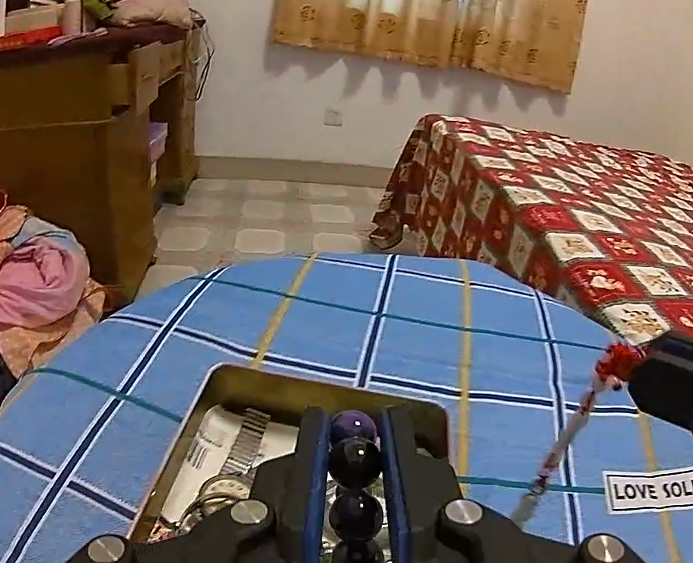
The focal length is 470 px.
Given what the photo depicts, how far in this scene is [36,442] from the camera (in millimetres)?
234

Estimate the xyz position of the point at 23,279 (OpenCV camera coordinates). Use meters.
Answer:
(-0.749, -0.013, 0.902)

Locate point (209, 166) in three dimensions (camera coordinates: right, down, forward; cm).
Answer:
(-68.0, -57.3, 221.8)

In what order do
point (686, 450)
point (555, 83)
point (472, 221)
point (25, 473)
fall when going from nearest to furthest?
point (25, 473)
point (686, 450)
point (472, 221)
point (555, 83)

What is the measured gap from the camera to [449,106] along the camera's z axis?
2171mm

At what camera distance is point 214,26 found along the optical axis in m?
1.846

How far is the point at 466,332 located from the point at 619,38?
95.49 inches

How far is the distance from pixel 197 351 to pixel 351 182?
2093 mm

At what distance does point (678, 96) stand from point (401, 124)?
168.6cm

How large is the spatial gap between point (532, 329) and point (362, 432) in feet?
1.105

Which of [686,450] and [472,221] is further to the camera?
[472,221]

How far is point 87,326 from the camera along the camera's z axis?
3.454ft

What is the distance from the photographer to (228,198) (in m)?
2.057

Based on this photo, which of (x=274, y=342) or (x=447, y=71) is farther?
(x=447, y=71)

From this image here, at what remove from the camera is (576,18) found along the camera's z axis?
6.098ft

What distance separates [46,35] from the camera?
0.844 m

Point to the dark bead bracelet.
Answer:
[355,519]

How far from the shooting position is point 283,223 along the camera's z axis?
1.906 m
